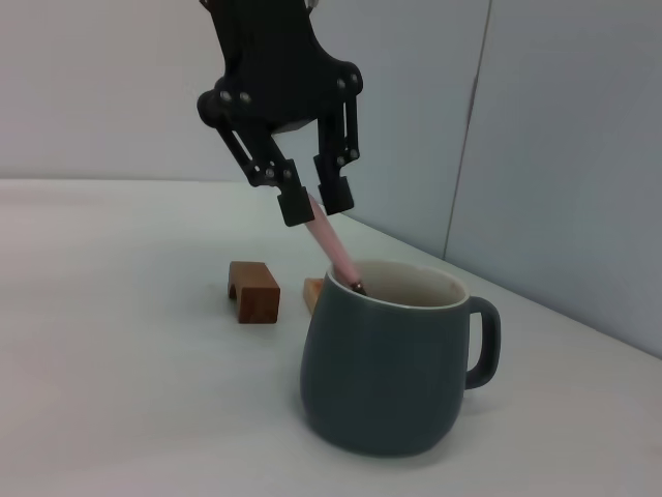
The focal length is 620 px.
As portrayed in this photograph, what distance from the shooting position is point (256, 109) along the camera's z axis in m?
0.325

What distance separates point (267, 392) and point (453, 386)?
11.6 cm

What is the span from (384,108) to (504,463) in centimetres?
53.5

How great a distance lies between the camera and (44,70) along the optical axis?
78.8 centimetres

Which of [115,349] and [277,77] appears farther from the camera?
[115,349]

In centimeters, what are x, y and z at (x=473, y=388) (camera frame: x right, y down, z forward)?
(8.4, 8.6, 39.1)

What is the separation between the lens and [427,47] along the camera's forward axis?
2.384ft

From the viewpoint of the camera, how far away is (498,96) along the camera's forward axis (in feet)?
2.143

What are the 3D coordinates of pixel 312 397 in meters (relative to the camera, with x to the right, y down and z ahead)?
(-0.014, 0.080, 0.343)

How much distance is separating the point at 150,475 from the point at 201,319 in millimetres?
183

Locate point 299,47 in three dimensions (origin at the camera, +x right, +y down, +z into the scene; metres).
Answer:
(-0.020, -0.104, 0.323)

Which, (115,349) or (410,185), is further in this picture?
(410,185)

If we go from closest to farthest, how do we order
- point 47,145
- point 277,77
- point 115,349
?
point 277,77
point 115,349
point 47,145

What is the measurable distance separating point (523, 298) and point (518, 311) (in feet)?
0.152

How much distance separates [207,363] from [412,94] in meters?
0.467

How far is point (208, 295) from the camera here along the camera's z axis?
517 mm

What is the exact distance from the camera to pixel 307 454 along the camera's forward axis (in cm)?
32.8

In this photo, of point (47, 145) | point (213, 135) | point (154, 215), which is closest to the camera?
point (154, 215)

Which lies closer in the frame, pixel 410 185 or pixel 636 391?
pixel 636 391

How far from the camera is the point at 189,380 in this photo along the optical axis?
0.382m

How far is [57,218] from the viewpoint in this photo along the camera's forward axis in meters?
0.659

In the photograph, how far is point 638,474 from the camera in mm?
357

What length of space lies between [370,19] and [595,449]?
59.9cm
